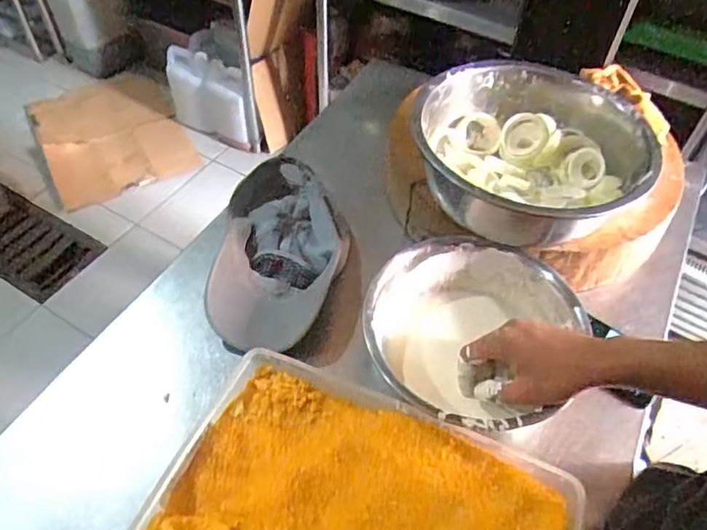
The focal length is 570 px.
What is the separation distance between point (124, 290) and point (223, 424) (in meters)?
1.32

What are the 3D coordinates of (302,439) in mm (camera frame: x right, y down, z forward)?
(-50, 172, 562)

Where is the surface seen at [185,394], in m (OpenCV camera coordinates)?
(-0.187, 0.144, 0.631)

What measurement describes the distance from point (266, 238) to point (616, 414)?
18.20 inches

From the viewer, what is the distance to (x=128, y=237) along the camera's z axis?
5.741 ft

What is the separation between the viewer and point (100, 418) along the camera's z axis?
2.000ft

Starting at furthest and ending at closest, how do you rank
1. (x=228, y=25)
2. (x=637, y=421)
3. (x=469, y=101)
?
(x=228, y=25) → (x=469, y=101) → (x=637, y=421)

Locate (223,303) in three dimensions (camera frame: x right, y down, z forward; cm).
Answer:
(-15.6, 4.6, 67.8)

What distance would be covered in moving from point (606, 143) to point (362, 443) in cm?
51.5

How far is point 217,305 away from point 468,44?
148.4 centimetres

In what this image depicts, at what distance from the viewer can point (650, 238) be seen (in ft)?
2.35

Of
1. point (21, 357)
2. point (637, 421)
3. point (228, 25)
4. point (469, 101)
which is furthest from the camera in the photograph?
point (228, 25)

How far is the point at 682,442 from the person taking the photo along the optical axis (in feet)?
3.41

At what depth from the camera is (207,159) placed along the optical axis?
2049 mm

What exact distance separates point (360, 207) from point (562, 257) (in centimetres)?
28.5

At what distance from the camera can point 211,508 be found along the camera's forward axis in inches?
20.62

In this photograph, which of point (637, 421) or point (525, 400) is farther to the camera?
point (637, 421)

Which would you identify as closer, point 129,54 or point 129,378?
point 129,378

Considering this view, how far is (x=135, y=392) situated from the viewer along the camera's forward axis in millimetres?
628

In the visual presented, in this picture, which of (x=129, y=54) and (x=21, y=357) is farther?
(x=129, y=54)

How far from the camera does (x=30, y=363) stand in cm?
164.8

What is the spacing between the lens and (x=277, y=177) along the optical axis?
757mm

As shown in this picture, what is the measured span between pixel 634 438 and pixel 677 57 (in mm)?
1107
